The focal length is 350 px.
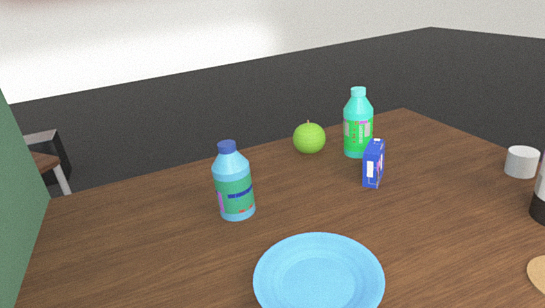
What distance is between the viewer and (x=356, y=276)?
0.47 metres

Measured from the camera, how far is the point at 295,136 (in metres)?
0.79

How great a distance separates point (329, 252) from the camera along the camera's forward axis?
511mm

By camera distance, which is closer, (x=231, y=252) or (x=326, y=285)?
(x=326, y=285)

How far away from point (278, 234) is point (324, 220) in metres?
0.08

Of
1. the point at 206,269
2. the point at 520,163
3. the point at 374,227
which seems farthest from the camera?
the point at 520,163

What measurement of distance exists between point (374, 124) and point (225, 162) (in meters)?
0.50

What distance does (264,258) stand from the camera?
49.7 cm

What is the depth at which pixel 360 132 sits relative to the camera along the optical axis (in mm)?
741

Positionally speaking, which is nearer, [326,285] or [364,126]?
[326,285]

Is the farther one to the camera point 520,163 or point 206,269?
point 520,163

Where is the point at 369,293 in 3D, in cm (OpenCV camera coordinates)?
(11.9, 17.0, 43.3)

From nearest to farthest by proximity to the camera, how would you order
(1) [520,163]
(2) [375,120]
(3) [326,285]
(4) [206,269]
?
(3) [326,285], (4) [206,269], (1) [520,163], (2) [375,120]

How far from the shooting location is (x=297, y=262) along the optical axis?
19.90 inches

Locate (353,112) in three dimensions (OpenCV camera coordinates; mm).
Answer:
(165, -85, 728)

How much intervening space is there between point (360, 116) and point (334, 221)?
248mm

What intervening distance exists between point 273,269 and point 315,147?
0.35m

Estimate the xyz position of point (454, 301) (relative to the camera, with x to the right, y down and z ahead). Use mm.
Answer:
(219, 177, 427)

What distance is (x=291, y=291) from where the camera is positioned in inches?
18.10

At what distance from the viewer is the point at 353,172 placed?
71.7 centimetres

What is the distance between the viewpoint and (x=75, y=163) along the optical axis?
2508 mm

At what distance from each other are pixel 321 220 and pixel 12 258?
47.1 cm

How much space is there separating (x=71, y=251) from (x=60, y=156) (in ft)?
6.34
